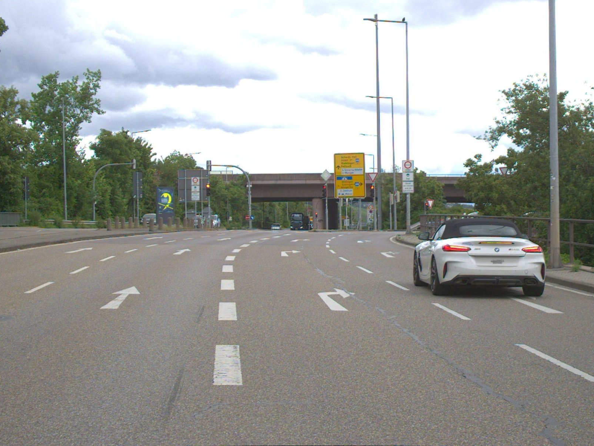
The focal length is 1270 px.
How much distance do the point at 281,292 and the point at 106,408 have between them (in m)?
12.7

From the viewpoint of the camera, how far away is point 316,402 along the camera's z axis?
986 cm

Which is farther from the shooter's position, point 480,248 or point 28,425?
point 480,248

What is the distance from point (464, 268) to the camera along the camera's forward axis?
20248mm

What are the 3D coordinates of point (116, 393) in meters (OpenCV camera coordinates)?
(-1.44, 1.35, 10.15)

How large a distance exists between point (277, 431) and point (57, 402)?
198 centimetres

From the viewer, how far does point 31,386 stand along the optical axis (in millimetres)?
10499

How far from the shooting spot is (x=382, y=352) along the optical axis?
13249mm

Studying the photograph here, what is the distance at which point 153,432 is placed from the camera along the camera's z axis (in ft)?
28.0

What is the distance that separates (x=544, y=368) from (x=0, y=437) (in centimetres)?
572

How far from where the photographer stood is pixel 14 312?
57.8 ft

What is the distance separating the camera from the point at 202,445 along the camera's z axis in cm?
808

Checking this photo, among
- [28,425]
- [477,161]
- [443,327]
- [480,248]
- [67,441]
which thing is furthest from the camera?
[477,161]

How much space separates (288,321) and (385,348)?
3253 millimetres

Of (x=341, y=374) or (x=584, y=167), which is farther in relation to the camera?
(x=584, y=167)

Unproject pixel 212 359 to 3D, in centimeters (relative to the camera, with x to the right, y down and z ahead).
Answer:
(-82, 132, 1234)

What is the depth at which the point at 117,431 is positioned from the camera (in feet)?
27.8

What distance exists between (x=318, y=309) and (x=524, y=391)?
825cm

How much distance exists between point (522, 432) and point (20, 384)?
170 inches

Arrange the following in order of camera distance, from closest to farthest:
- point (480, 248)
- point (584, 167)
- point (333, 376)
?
point (333, 376), point (480, 248), point (584, 167)

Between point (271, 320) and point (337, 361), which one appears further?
point (271, 320)

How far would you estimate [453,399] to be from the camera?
33.1ft

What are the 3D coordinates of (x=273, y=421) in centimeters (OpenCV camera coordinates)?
(-17, 140, 903)
